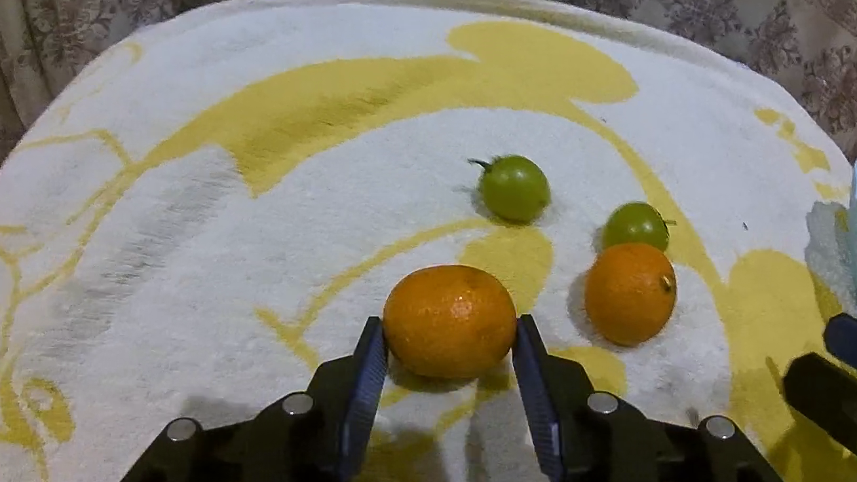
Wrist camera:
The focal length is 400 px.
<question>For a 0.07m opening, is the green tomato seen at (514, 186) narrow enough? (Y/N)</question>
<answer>Y</answer>
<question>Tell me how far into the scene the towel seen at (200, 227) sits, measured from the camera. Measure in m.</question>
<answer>0.148m</answer>
